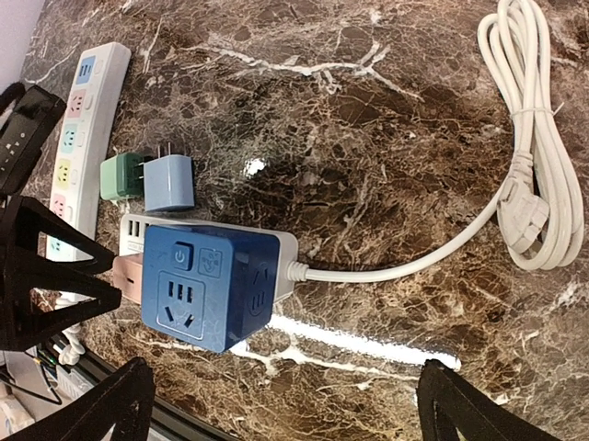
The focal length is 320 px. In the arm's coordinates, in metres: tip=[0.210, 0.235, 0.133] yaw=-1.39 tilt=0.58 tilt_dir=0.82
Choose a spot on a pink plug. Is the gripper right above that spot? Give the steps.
Pink plug: at (129, 276)
Spot straight below the gripper: (354, 296)
Offset right in the image ≈ -0.130 m
Offset up in the image ≈ 0.018 m
Image right, in the arm's axes = (cos(yaw), sin(yaw)) = (cos(-1.39), sin(-1.39)) = (0.180, -0.984)
Image up, in the arm's axes = (-sin(yaw), cos(yaw)) = (0.984, 0.180)
Move = offset right × image right + offset up × image up = -0.130 × (0.180, -0.984) + 0.018 × (0.984, 0.180) = (-0.006, 0.131) m
Goal = tip + move = (0.210, 0.235) + (-0.006, 0.131) = (0.204, 0.366) m
Distance to move = √((-0.006)² + 0.131²) = 0.131 m
Lined up (within 0.02 m)? 0.131 ≥ 0.02, so no
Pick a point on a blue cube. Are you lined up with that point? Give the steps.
Blue cube: at (206, 286)
Spot straight below the gripper: (354, 296)
Offset right in the image ≈ -0.056 m
Offset up in the image ≈ 0.021 m
Image right, in the arm's axes = (cos(yaw), sin(yaw)) = (cos(-1.39), sin(-1.39)) = (0.180, -0.984)
Image up, in the arm's axes = (-sin(yaw), cos(yaw)) = (0.984, 0.180)
Move = offset right × image right + offset up × image up = -0.056 × (0.180, -0.984) + 0.021 × (0.984, 0.180) = (0.011, 0.059) m
Goal = tip + move = (0.210, 0.235) + (0.011, 0.059) = (0.221, 0.294) m
Distance to move = √(0.011² + 0.059²) = 0.060 m
Lined up (within 0.02 m)? 0.060 ≥ 0.02, so no
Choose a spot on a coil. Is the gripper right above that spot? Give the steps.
Coil: at (535, 138)
Spot straight below the gripper: (354, 296)
Offset right in the image ≈ 0.119 m
Offset up in the image ≈ 0.099 m
Image right, in the arm's axes = (cos(yaw), sin(yaw)) = (cos(-1.39), sin(-1.39)) = (0.180, -0.984)
Image up, in the arm's axes = (-sin(yaw), cos(yaw)) = (0.984, 0.180)
Move = offset right × image right + offset up × image up = 0.119 × (0.180, -0.984) + 0.099 × (0.984, 0.180) = (0.119, -0.099) m
Goal = tip + move = (0.210, 0.235) + (0.119, -0.099) = (0.329, 0.136) m
Distance to move = √(0.119² + (-0.099)²) = 0.155 m
Lined up (within 0.02 m)? 0.155 ≥ 0.02, so no
